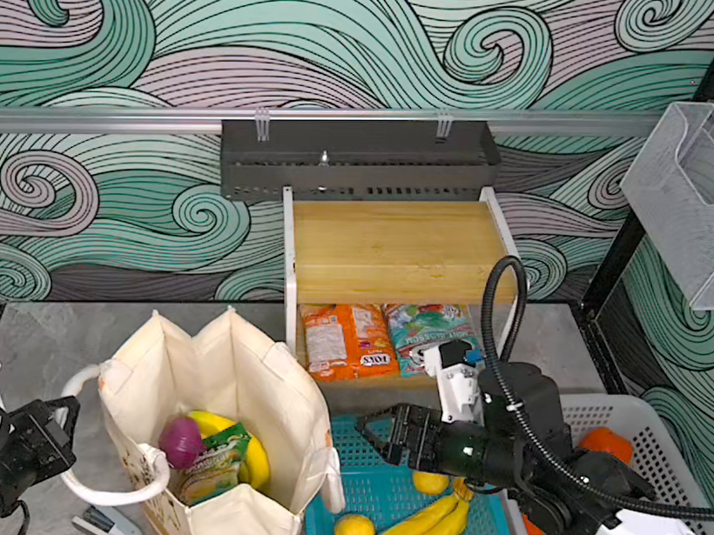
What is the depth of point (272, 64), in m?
0.901
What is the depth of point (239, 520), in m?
0.687
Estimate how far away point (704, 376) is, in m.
0.976
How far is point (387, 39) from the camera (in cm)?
89.2
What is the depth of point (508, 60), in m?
0.921
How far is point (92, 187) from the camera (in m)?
1.089
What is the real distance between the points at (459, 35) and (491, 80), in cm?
8.9
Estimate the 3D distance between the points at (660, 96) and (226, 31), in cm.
66.1
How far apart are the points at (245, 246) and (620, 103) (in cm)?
64.2
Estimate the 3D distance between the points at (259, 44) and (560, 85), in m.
0.453
